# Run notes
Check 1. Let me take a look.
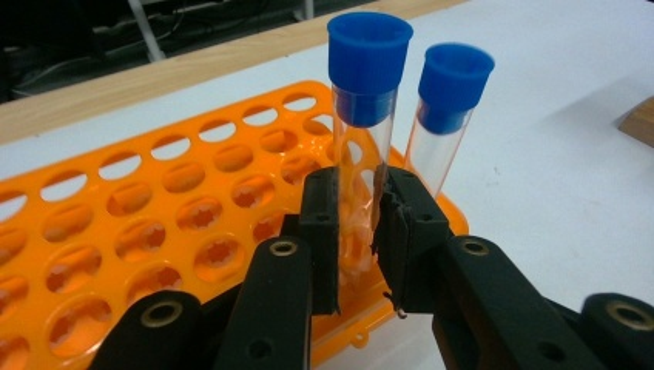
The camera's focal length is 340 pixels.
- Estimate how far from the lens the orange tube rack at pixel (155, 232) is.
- About 127 millimeters.
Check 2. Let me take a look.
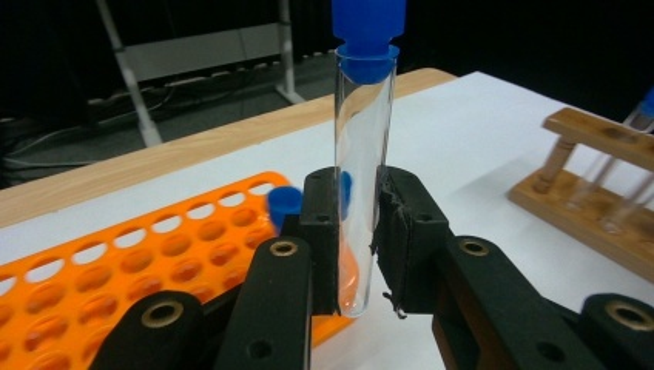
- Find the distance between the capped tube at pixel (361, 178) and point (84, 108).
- About 1619 millimeters.
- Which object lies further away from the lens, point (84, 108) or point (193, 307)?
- Point (84, 108).
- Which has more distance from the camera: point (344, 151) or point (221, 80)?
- Point (221, 80).
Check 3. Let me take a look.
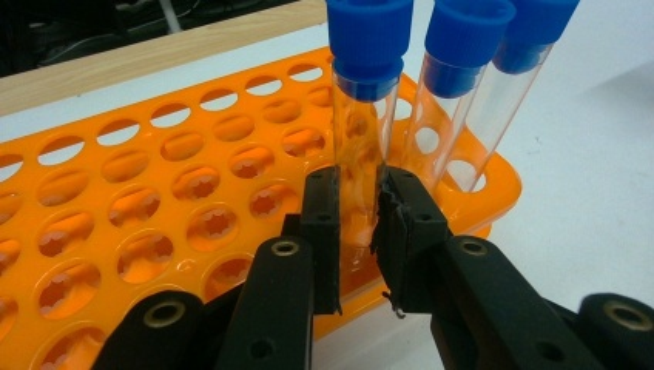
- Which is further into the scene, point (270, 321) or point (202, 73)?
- Point (202, 73).
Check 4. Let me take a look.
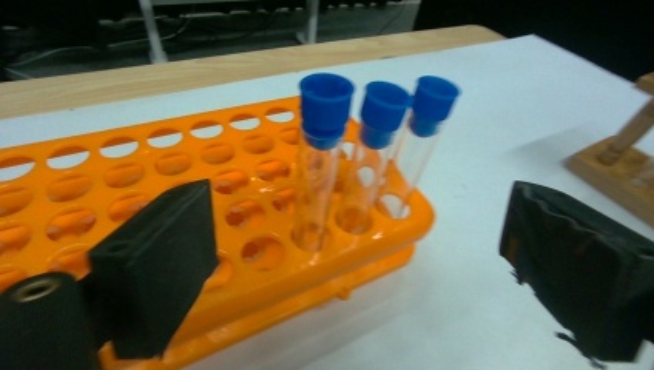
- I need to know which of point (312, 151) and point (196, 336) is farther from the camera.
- Point (196, 336).
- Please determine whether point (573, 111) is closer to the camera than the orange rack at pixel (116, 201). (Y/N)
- N.
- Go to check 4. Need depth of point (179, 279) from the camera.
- About 70 millimeters.
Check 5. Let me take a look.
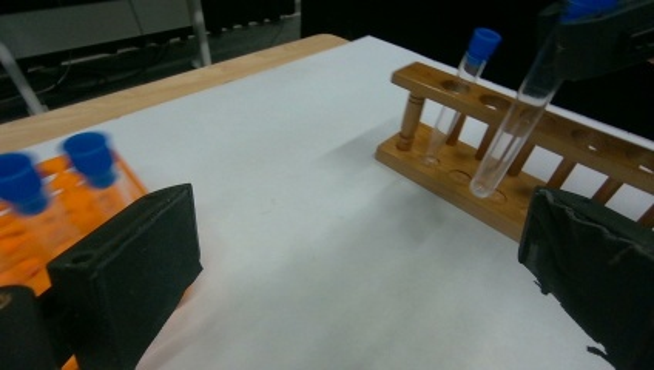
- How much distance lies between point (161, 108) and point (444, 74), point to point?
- About 286 millimeters.
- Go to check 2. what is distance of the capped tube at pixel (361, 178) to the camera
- About 77 millimeters.
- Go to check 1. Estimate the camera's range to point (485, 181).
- About 204 millimeters.
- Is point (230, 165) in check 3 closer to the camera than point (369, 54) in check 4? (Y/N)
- Y.
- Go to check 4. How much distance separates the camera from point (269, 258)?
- About 142 millimeters.
